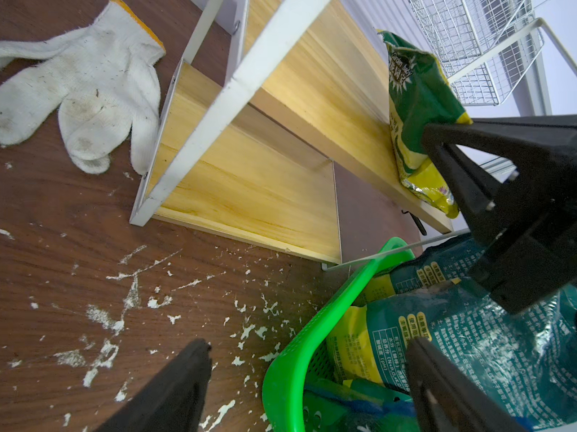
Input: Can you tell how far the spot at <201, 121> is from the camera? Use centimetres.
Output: The camera is 12.9 cm from the spot at <201, 121>.
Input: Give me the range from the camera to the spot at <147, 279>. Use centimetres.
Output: I'd estimate 24.5 cm.
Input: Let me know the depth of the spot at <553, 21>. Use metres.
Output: Approximately 0.410 m.
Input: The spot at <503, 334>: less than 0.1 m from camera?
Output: no
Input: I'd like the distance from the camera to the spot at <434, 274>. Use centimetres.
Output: I'd estimate 29.8 cm.
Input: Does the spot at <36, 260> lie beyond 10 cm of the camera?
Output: yes
